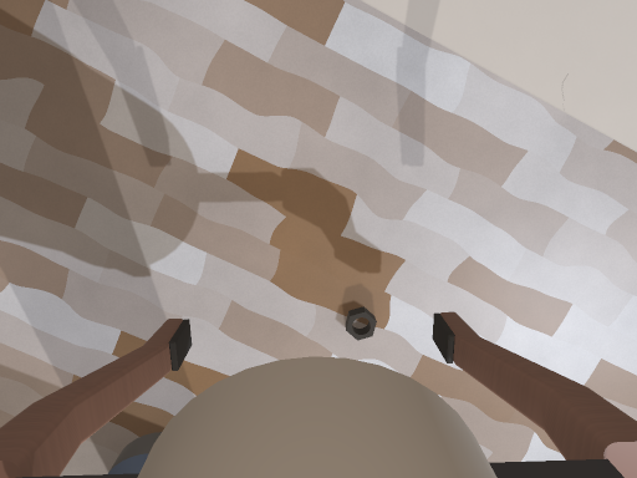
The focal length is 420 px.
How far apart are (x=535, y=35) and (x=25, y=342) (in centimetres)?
26.7

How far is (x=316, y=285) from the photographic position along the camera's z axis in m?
0.20

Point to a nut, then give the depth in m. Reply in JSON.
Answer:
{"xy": [363, 331], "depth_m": 0.200}

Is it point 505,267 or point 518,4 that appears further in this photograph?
point 505,267

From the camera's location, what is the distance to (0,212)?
0.19 meters

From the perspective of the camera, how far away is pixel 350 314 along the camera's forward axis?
19.7 centimetres

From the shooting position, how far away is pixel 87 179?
185 mm

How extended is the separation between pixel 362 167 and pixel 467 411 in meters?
0.14

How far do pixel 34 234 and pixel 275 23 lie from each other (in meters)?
0.14

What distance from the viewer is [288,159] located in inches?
7.26

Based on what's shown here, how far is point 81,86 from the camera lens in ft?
0.58

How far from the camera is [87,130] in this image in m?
0.18

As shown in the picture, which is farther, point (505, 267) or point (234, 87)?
point (505, 267)

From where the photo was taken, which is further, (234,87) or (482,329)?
(482,329)

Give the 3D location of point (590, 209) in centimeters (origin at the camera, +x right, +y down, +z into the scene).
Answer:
(12.3, -1.3, 19.2)

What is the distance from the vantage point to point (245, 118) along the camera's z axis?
0.591ft

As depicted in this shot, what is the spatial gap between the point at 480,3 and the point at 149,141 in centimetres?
14.8

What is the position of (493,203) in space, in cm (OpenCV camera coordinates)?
(7.9, -1.6, 19.0)
